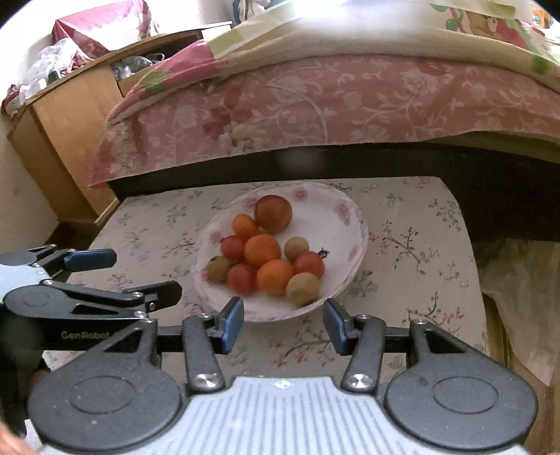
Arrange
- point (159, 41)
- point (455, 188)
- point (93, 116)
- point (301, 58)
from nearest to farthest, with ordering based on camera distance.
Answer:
1. point (301, 58)
2. point (455, 188)
3. point (93, 116)
4. point (159, 41)

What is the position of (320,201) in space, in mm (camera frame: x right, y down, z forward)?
(44, -49, 299)

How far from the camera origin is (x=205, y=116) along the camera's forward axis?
338 mm

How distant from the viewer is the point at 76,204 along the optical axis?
756 mm

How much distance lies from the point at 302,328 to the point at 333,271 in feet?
0.198

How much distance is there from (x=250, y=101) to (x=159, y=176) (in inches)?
8.94

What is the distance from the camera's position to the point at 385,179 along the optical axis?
1.054 ft

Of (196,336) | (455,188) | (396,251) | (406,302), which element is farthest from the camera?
(455,188)

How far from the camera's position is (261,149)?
0.344 metres

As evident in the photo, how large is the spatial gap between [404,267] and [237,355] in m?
0.180

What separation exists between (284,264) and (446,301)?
0.509ft

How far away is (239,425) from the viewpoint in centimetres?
4.3

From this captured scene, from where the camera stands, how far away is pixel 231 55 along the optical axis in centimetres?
26.8

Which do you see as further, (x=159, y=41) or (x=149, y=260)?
(x=159, y=41)

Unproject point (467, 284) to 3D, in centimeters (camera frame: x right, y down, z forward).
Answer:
(17.6, 4.0, 20.2)

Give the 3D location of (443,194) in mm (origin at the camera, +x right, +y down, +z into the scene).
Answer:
(202, -60, 279)

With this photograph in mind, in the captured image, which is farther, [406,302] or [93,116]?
[93,116]

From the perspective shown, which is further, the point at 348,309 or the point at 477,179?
the point at 477,179

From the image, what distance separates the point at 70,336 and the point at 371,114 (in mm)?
342

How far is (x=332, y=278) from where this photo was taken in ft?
0.760

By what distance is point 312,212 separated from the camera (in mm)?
302

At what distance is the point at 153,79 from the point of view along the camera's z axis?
328 mm

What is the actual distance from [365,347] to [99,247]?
1.572 ft
